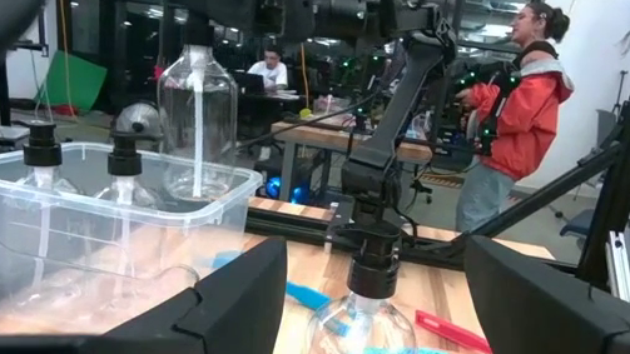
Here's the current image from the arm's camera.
Judging by eye, the spot at pixel (248,274) is 8.2 centimetres from the camera.
Judging by eye, the spot at pixel (584,329) is 5.9 centimetres from the camera.
Judging by eye, the spot at pixel (113,267) is 34.9 centimetres from the camera.
